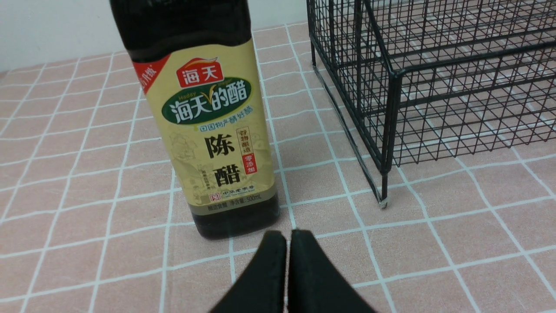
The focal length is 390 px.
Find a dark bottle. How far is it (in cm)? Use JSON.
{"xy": [186, 36], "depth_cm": 18.1}
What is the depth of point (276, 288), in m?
0.083
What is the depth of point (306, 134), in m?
0.376
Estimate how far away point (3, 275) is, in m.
0.282
